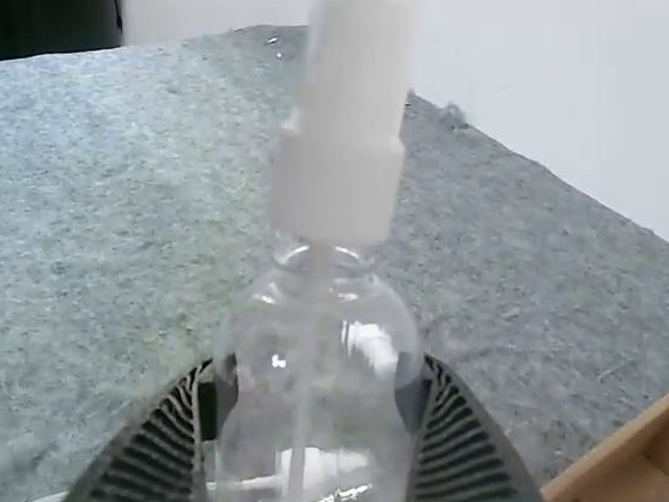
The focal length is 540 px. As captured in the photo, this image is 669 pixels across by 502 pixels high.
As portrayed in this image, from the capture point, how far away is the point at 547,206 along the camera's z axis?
40.6 centimetres

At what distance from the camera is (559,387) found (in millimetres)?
287

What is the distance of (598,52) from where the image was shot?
1.295 feet

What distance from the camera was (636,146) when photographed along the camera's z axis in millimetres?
395

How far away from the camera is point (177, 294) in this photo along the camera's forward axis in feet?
0.988

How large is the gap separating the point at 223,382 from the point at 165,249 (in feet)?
0.747

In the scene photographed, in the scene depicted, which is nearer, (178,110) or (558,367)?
(558,367)

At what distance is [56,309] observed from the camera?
0.284m

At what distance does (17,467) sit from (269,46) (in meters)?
0.439

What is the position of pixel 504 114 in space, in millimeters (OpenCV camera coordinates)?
(147, -118, 469)

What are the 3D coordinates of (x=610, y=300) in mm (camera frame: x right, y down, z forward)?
(175, 31, 341)

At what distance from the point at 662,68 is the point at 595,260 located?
0.138m

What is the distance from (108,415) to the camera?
0.807ft

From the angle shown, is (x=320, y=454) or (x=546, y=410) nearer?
(x=320, y=454)

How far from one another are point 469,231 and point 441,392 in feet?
0.896

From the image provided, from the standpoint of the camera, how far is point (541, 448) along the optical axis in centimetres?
26.0

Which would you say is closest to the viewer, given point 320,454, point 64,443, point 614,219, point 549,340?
point 320,454
